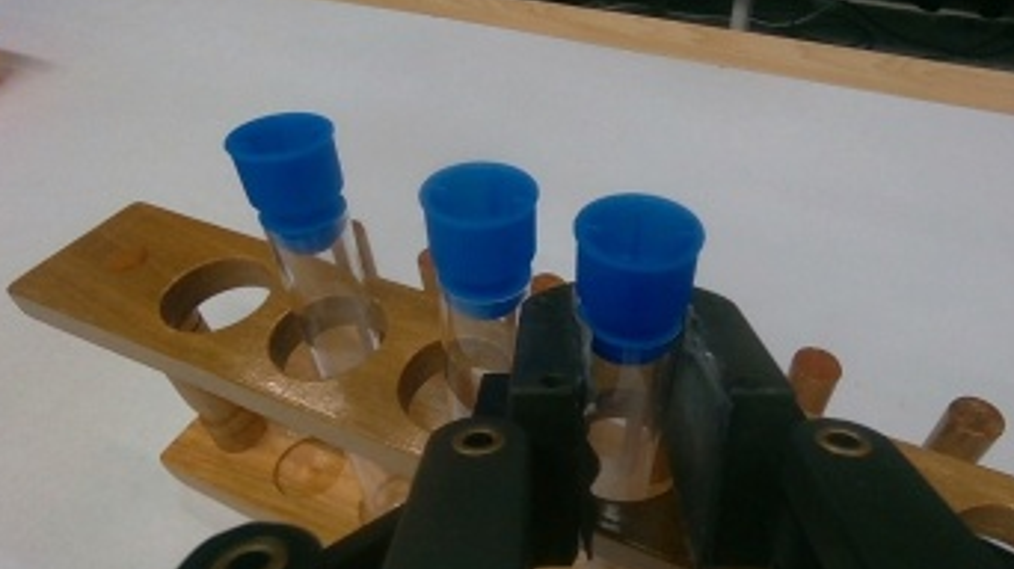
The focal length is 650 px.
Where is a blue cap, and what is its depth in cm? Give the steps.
Pixel: (635, 229)
Opposite edges: (640, 194), (640, 363)
Apparent span = 363 − 194 = 169 px
Physical span ≈ 1.9 cm
Distance = focal length × physical span / apparent span = 650 × 1.9 / 169 = 7.3 cm
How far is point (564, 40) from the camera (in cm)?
40.8
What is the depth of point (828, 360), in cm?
12.9
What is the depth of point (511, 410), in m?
0.072
